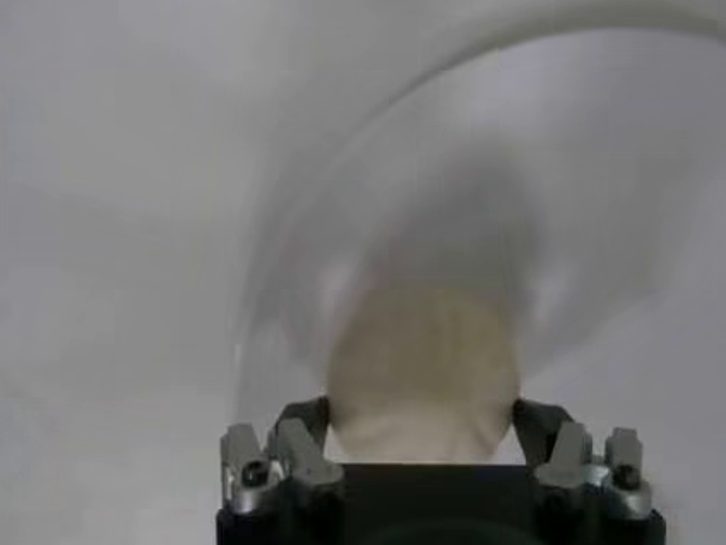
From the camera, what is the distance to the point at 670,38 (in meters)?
0.212

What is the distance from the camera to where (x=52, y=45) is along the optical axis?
25.8 centimetres

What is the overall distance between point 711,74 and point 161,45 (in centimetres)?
23.1

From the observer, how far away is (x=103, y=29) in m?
0.256

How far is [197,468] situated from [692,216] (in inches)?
9.76

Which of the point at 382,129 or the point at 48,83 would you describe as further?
the point at 48,83

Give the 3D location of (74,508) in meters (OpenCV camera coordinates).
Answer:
(-0.134, 0.110, 0.266)

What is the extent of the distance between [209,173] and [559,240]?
15.7 cm

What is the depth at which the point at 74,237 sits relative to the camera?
261 mm

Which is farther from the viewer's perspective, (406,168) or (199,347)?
(199,347)

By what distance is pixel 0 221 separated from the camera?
263 millimetres

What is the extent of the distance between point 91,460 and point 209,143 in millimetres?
156

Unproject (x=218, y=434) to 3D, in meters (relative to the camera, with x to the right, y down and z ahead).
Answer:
(-0.066, 0.074, 0.261)

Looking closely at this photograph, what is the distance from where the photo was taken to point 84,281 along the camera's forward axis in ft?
0.858

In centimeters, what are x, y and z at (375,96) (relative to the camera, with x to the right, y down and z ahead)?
(0.6, -7.8, 24.9)

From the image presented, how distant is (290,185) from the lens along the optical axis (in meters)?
0.253

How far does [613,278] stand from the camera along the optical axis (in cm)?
23.9

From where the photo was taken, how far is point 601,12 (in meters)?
0.240

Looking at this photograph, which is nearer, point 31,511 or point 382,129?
point 382,129

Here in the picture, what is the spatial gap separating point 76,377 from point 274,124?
147 millimetres

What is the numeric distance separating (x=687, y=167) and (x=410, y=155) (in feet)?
0.383
